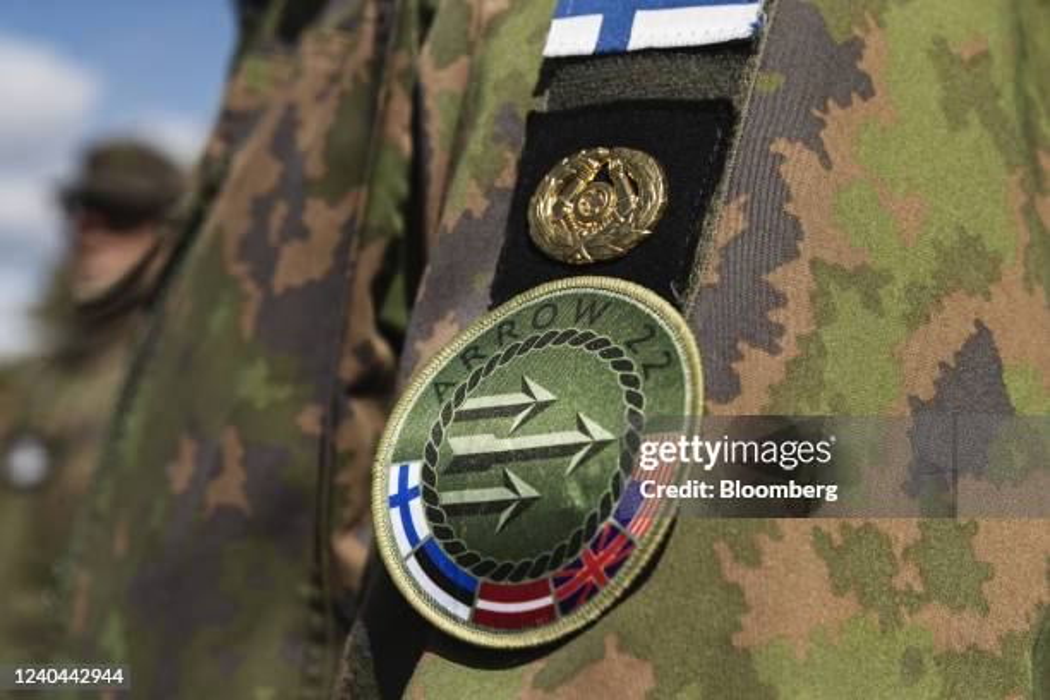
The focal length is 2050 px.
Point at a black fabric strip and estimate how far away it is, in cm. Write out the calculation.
Location: (640, 131)
Edges: (493, 280), (735, 115)
Size in pixels = √((735 − 493)² + (280 − 115)²) = 293 px
Real size ≈ 7.0 cm
Depth = focal length × real size / size in pixels = 2050 × 7.0 / 293 = 49.0 cm
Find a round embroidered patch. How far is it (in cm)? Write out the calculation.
Location: (534, 462)
Edges: (441, 627), (633, 287)
Size in pixels = √((633 − 441)² + (627 − 287)²) = 390 px
Real size ≈ 8.9 cm
Depth = focal length × real size / size in pixels = 2050 × 8.9 / 390 = 46.8 cm
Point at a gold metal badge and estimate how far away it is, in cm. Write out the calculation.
Location: (597, 205)
Edges: (532, 237), (663, 172)
Size in pixels = √((663 − 532)² + (237 − 172)²) = 146 px
Real size ≈ 3.5 cm
Depth = focal length × real size / size in pixels = 2050 × 3.5 / 146 = 49.1 cm
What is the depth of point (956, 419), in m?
0.479
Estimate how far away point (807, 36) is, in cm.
49.8
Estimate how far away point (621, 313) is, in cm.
47.1
